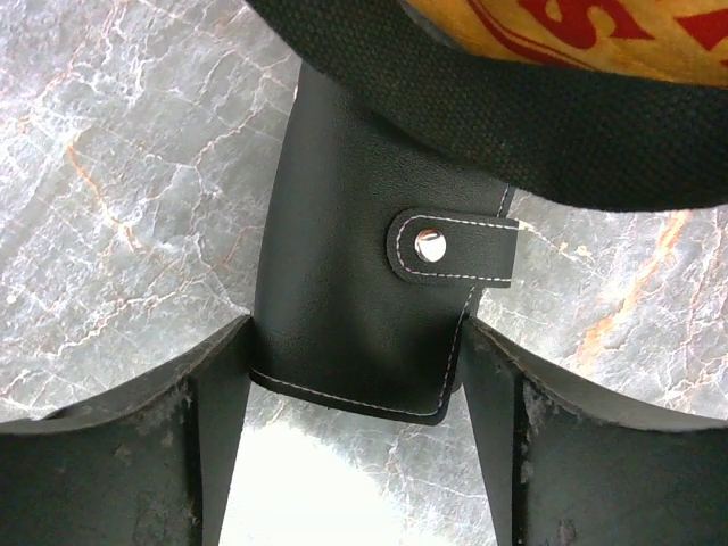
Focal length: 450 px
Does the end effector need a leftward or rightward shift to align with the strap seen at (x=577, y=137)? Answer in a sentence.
To grasp the strap seen at (x=577, y=137), the jaws have to slide right.
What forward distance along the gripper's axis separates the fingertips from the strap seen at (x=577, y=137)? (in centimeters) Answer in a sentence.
The strap seen at (x=577, y=137) lies ahead of the gripper tips, along the gripper axis, by 0.6 cm.
